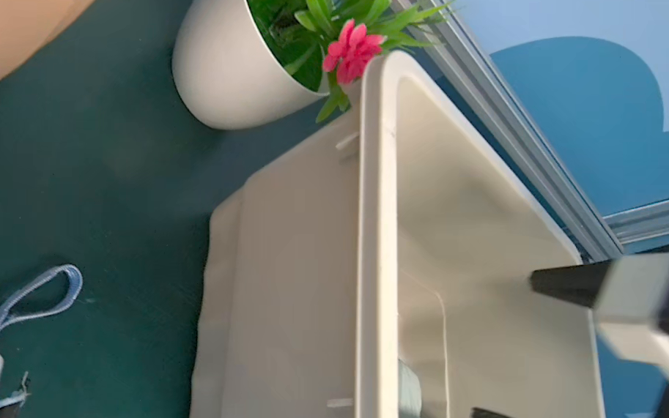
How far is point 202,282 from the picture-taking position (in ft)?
0.985

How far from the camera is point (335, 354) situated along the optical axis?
19.7cm

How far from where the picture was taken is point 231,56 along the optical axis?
28.8cm

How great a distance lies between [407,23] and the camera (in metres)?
0.284

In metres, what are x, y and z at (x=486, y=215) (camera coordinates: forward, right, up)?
(0.369, 0.093, -0.007)

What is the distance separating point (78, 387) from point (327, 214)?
0.146 m

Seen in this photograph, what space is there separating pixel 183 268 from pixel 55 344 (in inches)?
3.73

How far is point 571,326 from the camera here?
415mm

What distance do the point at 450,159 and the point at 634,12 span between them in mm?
340

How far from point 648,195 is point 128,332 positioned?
2.468 ft

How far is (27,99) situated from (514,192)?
0.286 metres

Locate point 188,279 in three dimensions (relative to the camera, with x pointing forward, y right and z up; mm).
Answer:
(293, -90, -40)

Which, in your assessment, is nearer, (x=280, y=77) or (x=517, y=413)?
(x=280, y=77)

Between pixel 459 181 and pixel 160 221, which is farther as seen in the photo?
pixel 459 181

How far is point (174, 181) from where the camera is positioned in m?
0.304

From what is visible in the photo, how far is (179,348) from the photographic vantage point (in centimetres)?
27.3

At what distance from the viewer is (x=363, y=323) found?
0.612 ft

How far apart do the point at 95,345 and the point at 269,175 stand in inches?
5.10

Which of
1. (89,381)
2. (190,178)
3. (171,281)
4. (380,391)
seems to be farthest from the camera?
(190,178)

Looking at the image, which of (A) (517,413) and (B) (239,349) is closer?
(B) (239,349)

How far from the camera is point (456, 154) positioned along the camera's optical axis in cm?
30.6

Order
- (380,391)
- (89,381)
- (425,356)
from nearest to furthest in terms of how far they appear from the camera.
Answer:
(380,391), (89,381), (425,356)

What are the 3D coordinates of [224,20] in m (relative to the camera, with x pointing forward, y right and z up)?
(0.283, -0.063, 0.097)
